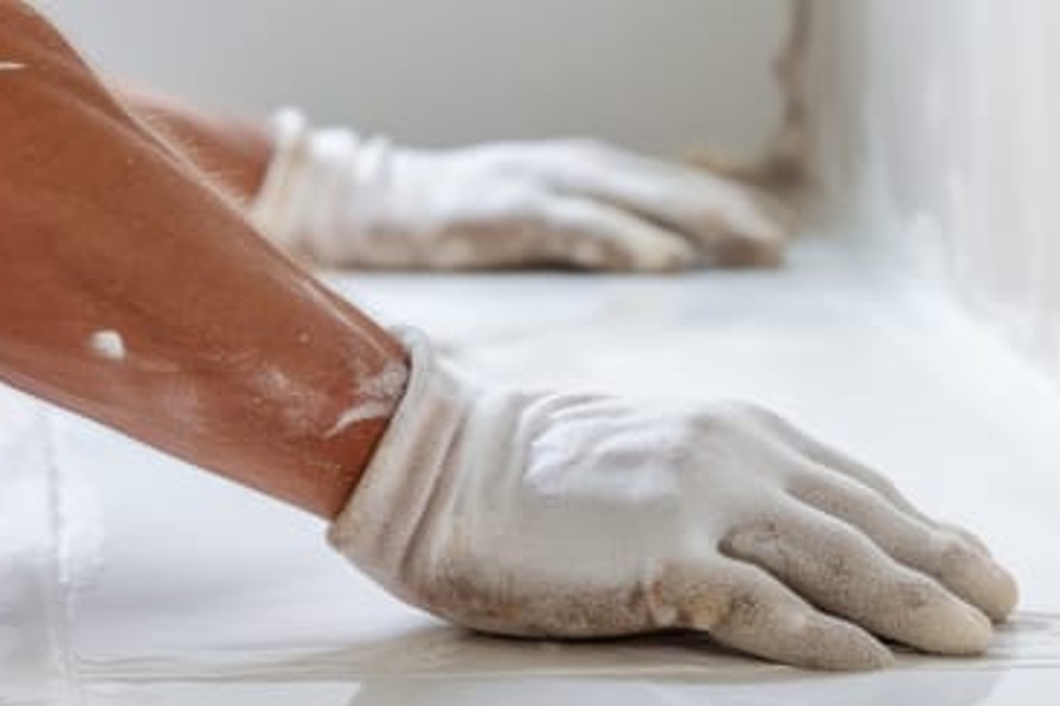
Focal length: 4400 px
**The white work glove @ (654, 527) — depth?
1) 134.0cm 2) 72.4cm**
1

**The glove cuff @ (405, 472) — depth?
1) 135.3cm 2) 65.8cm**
1

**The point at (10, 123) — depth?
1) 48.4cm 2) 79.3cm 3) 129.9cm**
3

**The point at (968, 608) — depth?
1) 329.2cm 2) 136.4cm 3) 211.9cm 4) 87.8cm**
2

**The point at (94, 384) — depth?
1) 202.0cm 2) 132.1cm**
2

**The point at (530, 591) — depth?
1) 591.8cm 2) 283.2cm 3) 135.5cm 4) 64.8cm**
3

